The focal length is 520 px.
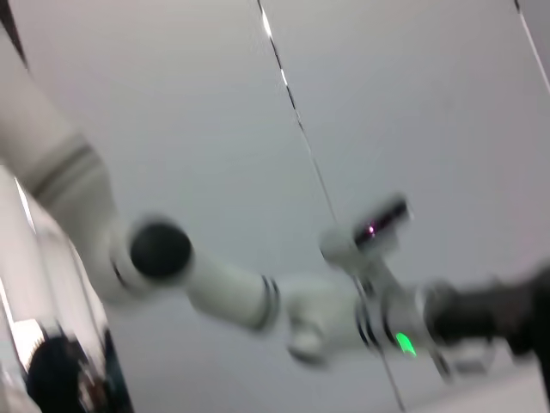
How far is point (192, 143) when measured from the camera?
812 mm

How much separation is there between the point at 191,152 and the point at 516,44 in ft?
1.783

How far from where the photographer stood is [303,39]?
83.0cm

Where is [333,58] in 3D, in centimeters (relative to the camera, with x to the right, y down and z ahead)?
(8.3, -23.6, 82.8)

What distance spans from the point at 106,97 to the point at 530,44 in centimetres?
67.6

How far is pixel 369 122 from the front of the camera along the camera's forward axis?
0.820 m

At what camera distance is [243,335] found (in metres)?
0.796

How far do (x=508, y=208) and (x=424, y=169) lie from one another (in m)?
0.141

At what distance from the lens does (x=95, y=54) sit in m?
0.823

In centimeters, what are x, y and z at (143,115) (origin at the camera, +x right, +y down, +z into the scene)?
(-21.5, -14.4, 81.5)

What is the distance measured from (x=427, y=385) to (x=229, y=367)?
0.300 meters

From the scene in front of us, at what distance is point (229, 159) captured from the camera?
0.811 meters

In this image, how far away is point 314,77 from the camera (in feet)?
2.707

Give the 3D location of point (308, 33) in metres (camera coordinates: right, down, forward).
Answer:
(0.043, -0.276, 0.831)

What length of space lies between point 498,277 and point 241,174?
1.390ft

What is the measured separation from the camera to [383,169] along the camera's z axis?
814 millimetres

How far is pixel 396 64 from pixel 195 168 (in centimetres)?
35.8

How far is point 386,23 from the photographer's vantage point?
2.742 ft
